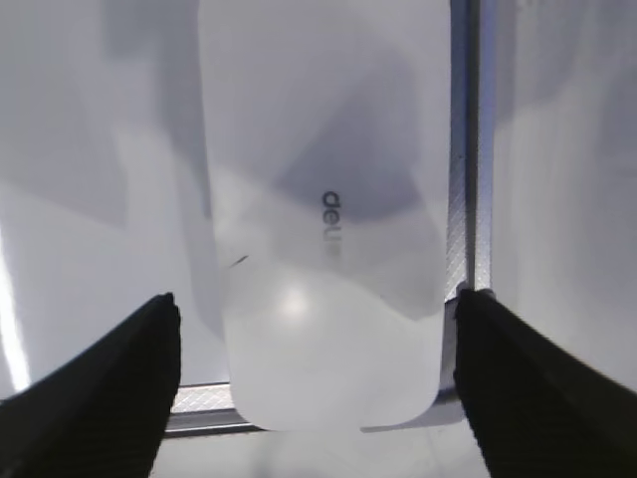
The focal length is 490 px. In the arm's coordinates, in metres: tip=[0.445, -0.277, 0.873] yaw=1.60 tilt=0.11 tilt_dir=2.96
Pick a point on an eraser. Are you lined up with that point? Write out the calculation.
Eraser: pixel (324, 198)
Where the gripper would land: (314, 301)
Error right in the picture ≈ 0.003 m
Error up in the picture ≈ 0.028 m
Picture right, in the arm's axes = (cos(yaw), sin(yaw)) = (cos(1.60), sin(1.60)) = (-0.029, 1.000)
Picture up, in the arm's axes = (-sin(yaw), cos(yaw)) = (-1.000, -0.029)
Move = error right × picture right + error up × picture up = 0.003 × (-0.029, 1.000) + 0.028 × (-1.000, -0.029) = (-0.028, 0.002) m
Target = tip + move = (0.445, -0.277) + (-0.028, 0.002) = (0.417, -0.275) m
Length of the move = √((-0.028)² + 0.002²) = 0.028 m
Lined up (within 0.02 m)? 0.028 ≥ 0.02, so no
